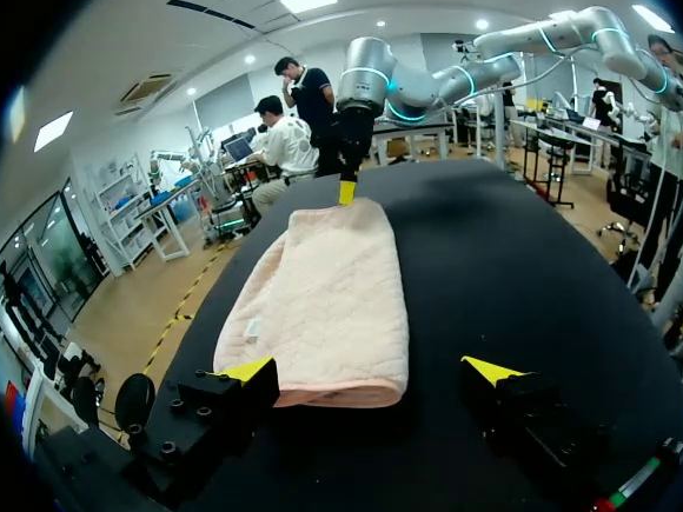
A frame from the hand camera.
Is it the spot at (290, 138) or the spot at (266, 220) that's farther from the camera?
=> the spot at (290, 138)
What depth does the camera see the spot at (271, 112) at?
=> about 1587 millimetres
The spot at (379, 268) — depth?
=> about 295 millimetres
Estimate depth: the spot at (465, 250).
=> about 336 millimetres
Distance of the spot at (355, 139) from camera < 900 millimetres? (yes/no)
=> yes
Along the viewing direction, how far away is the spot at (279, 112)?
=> about 1620 millimetres
